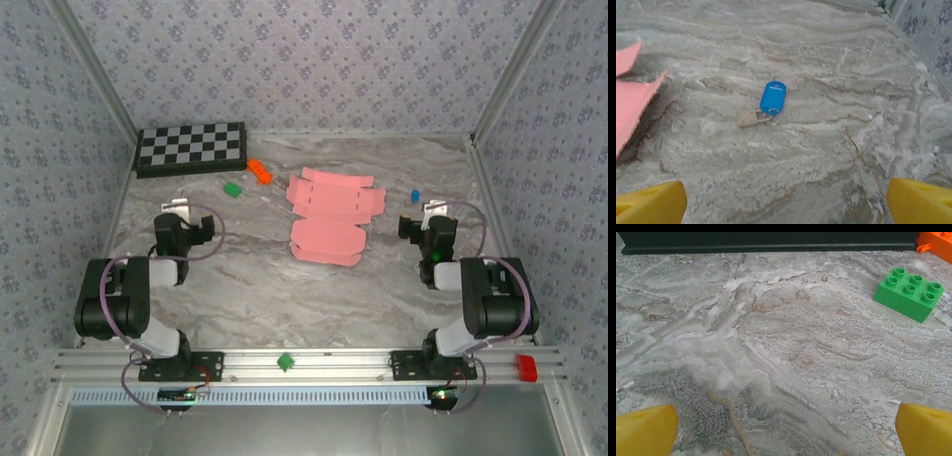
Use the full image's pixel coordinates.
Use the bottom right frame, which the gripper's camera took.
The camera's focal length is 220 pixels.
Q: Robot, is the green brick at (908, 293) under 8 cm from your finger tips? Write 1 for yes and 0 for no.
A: 0
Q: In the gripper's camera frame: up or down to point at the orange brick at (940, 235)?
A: up
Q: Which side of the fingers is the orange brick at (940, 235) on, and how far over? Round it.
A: right by 17 cm
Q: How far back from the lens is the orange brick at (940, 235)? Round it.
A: about 24 cm
